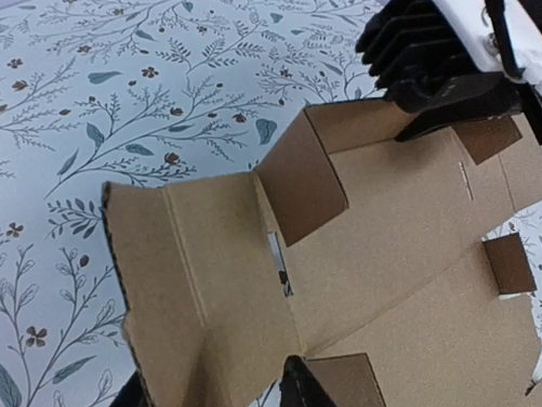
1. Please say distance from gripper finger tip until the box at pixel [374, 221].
Around 129mm, I'd say.
